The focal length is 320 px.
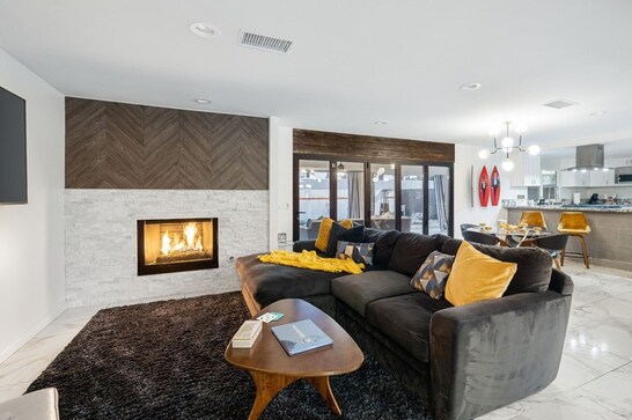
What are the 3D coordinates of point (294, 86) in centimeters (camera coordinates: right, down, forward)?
(-22, -132, 335)

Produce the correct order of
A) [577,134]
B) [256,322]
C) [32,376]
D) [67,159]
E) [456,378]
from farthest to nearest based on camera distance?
[577,134] > [67,159] > [32,376] > [256,322] > [456,378]

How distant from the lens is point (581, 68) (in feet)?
8.82

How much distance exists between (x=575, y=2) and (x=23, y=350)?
15.9 ft

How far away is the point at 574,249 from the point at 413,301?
18.6 ft

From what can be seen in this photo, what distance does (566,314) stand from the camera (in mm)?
2064

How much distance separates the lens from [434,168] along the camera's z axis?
21.7ft

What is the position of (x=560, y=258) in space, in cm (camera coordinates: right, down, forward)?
(401, 79, 499)

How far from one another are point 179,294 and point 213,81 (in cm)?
274

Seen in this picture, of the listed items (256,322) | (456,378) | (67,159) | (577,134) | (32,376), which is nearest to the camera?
(456,378)

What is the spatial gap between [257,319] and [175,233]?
2755 mm

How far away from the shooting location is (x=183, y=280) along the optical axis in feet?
14.2

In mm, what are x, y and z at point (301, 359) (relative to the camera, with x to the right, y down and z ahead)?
(-70, 774, 1683)

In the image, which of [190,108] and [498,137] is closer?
[190,108]

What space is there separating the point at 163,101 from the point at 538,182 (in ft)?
27.4

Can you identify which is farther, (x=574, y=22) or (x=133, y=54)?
(x=133, y=54)

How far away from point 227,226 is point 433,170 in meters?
4.42

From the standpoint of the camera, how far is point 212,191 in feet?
14.5

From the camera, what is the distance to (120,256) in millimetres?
4077

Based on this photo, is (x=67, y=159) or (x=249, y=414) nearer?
(x=249, y=414)

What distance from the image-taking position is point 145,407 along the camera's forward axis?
2.05 meters

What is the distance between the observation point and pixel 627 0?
1.74 metres

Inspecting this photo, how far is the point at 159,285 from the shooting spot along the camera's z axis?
167 inches
